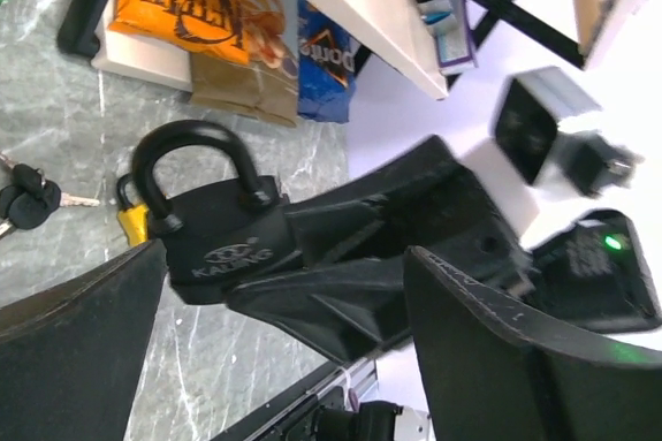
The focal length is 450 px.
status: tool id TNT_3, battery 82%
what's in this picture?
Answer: a robot gripper is holding a black padlock over a grey marbled surface, with some keys and snack packets nearby.
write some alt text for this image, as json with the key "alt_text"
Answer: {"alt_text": "a black robotic gripper holding a black padlock above a grey marbled surface, with keys and snack bags around it"}
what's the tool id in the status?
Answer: the tool id is TNT_3.
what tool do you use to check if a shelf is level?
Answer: a spirit level
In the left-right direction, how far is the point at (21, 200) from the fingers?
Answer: Left: 19.3 cm
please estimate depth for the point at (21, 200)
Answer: 31.4 cm
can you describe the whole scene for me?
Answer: a black robot gripper has hold of a black padlock above a grey, marble-patterned surface. there's a bunch of keys off to the left and a few snack bags at the top, one orange and one blue. the camera's own dark gripper fingers poke in from the bottom, and the background on the right is pale.
